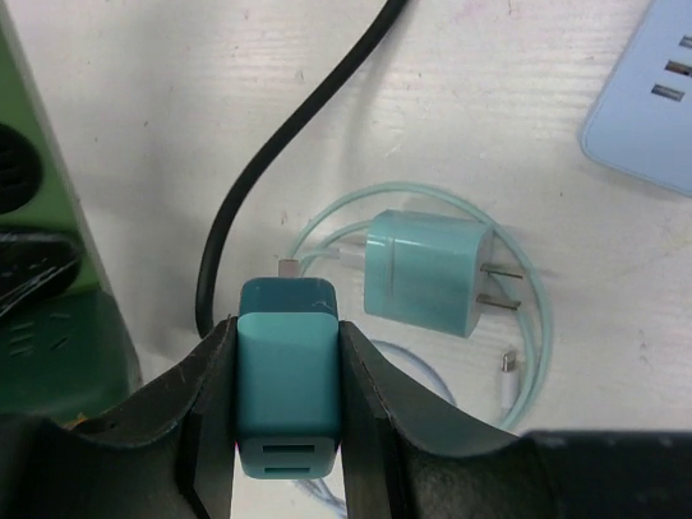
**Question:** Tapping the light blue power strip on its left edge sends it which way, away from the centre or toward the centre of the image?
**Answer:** away from the centre

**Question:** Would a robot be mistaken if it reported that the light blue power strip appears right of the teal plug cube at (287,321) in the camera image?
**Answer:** no

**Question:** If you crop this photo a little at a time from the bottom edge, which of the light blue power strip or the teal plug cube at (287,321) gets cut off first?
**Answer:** the teal plug cube

